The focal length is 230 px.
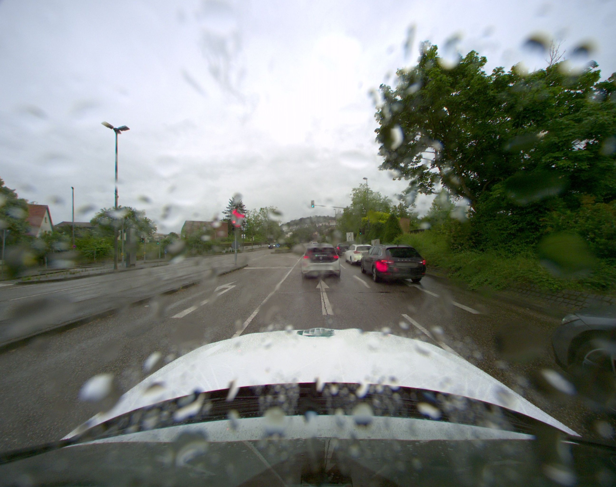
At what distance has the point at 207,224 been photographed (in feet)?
252

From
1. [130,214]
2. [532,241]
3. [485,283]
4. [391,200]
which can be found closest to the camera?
[485,283]

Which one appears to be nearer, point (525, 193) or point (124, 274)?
point (525, 193)

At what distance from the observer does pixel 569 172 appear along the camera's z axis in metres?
8.11

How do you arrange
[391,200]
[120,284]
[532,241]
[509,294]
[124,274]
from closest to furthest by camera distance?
[509,294]
[532,241]
[120,284]
[124,274]
[391,200]

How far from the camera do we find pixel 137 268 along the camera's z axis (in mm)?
16809

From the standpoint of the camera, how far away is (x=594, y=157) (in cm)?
689

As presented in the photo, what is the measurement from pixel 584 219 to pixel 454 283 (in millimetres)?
3859

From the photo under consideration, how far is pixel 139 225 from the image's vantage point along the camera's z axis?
223 ft

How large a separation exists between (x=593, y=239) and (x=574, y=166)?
2.20 meters

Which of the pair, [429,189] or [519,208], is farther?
[429,189]

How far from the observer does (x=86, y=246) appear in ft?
107

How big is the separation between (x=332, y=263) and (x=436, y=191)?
10.0 m

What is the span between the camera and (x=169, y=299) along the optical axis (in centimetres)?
663

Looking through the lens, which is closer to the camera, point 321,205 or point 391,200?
point 321,205

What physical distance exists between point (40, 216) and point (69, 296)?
178 feet

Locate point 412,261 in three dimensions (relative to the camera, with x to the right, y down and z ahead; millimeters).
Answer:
(3512, 680, 8087)

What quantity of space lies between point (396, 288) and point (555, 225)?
203 inches

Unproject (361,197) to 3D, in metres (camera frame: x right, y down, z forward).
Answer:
(11.38, -10.28, 53.86)

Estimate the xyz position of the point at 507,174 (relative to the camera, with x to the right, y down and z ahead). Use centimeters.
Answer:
(801, -274, 943)

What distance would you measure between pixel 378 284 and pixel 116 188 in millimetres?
18781

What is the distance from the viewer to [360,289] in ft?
24.8

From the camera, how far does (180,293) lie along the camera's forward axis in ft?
24.3
